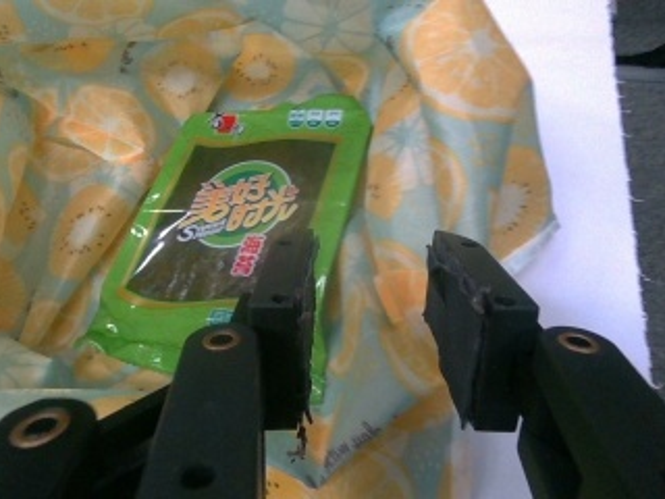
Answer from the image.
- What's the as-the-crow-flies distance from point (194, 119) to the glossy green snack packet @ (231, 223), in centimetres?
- The distance is about 7.6 centimetres.
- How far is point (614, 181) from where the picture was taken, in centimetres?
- Approximately 22.2 centimetres.
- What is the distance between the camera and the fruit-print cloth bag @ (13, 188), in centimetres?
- About 19.1 centimetres from the camera.
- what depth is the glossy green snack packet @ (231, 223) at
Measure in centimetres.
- Looks like 20.6 centimetres.
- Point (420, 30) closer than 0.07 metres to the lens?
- no
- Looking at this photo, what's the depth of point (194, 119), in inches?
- Its depth is about 9.6 inches.
